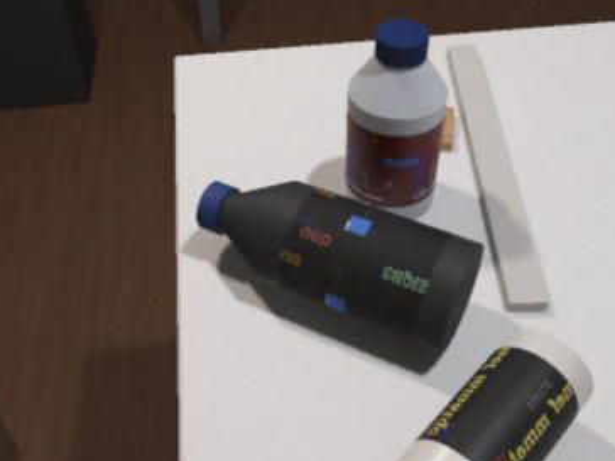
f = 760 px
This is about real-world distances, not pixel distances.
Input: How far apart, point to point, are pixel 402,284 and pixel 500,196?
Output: Approximately 14.1cm
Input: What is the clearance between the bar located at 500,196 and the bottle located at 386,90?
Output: Approximately 3.1cm
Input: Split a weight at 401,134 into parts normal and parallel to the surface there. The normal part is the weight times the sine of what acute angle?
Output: Approximately 0°
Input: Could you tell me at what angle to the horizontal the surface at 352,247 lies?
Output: Approximately 31°
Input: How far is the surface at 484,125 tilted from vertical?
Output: Approximately 90°
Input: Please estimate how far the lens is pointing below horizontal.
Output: Approximately 45°
